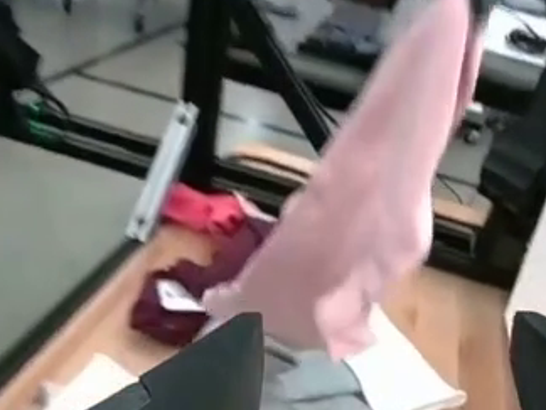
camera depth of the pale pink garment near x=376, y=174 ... 19.5 centimeters
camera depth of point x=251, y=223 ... 52.9 centimeters
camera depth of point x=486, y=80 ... 84.4 centimeters
